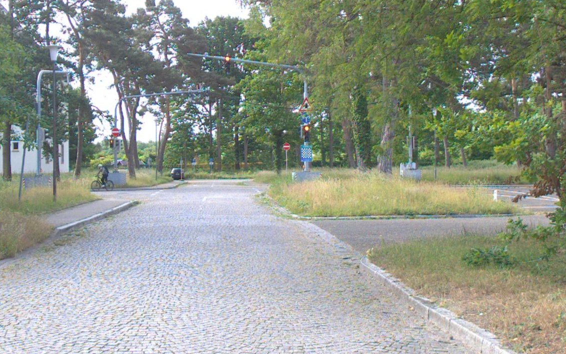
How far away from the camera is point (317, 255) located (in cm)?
1406

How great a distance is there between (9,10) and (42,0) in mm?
5143

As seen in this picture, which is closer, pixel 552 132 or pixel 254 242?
pixel 552 132

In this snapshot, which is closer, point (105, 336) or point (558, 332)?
point (558, 332)

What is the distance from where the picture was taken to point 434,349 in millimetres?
6887

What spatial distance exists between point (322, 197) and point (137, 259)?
47.0 feet

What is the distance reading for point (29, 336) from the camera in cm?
728

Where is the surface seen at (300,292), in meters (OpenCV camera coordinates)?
(0.22, 1.36, 9.96)

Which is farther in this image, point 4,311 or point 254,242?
point 254,242

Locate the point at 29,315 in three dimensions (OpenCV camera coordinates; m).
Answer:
(-2.70, 1.41, 8.48)

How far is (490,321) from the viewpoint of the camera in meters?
7.54

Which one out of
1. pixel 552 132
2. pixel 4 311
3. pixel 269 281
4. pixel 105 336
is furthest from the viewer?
pixel 269 281

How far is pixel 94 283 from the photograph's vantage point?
1069cm

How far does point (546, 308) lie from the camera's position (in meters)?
7.36

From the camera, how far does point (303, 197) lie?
2732 centimetres

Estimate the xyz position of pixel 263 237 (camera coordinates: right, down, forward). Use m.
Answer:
(-0.44, 1.23, 17.38)

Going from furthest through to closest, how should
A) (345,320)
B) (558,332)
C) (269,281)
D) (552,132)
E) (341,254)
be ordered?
1. (341,254)
2. (269,281)
3. (552,132)
4. (345,320)
5. (558,332)

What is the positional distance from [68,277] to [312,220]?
12.2 meters

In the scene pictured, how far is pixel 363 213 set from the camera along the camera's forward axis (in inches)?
958

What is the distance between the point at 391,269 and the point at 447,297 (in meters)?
2.53

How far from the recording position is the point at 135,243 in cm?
1599

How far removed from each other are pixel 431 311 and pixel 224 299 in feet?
7.55

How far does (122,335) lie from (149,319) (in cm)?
73
